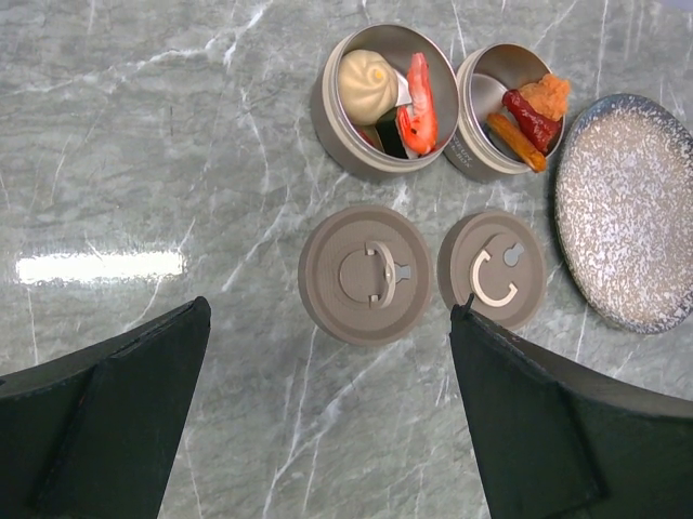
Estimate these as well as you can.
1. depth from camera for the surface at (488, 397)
109 millimeters
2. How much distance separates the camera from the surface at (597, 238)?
459 millimeters
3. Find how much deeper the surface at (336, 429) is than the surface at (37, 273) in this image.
70 millimeters
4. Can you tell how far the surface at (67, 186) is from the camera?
284 millimeters
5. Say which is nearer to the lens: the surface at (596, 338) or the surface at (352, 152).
The surface at (352, 152)
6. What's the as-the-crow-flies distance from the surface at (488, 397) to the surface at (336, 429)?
260 millimeters
